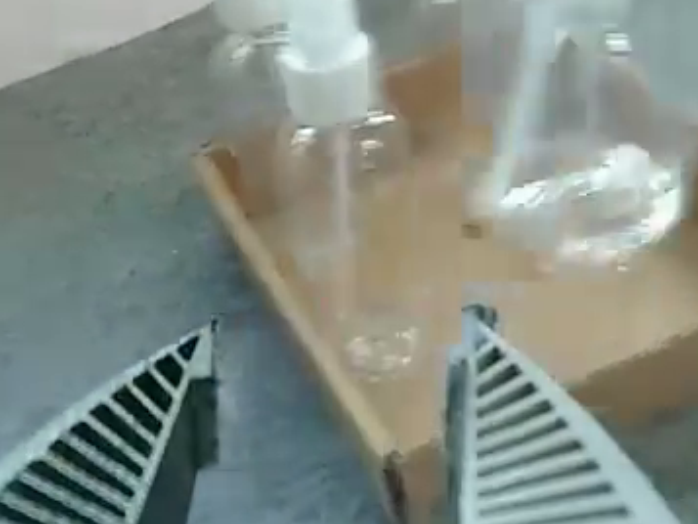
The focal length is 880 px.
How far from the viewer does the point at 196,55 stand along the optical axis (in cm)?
44.0

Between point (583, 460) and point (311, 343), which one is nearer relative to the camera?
point (583, 460)

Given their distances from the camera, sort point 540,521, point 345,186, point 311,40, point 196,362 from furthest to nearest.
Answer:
point 345,186, point 311,40, point 196,362, point 540,521

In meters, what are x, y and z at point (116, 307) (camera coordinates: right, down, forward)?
(-0.088, 0.018, 0.329)

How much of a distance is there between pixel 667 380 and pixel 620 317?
4.0 centimetres

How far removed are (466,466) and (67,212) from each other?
30.7 centimetres

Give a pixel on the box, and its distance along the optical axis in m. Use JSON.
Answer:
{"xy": [652, 368], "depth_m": 0.247}

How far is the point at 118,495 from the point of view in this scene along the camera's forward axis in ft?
0.322

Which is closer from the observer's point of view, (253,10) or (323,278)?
(253,10)

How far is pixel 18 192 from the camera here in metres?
0.387

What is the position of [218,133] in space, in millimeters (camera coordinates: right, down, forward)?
(-59, -58, 393)

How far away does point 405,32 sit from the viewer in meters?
0.424

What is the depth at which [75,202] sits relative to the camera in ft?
1.233

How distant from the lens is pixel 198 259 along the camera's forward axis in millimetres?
341

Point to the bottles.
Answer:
(347, 219)

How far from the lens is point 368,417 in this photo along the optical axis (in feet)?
0.768

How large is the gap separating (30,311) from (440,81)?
18.6cm

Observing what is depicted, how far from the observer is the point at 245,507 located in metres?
0.267

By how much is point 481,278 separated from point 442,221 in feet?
0.104
